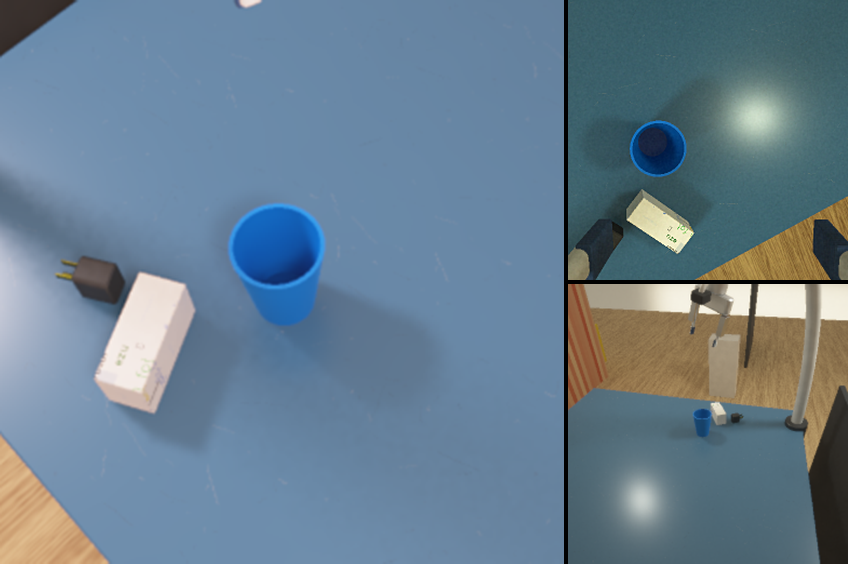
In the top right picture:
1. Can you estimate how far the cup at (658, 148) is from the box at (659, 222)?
11.0 cm.
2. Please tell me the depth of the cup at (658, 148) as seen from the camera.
48.1 cm.
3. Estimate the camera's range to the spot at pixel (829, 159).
56.4 cm.
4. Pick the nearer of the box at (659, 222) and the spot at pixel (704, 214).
The box at (659, 222).
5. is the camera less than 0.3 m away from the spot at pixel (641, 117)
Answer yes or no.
No.
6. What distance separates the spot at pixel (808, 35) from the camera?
53.2 cm.
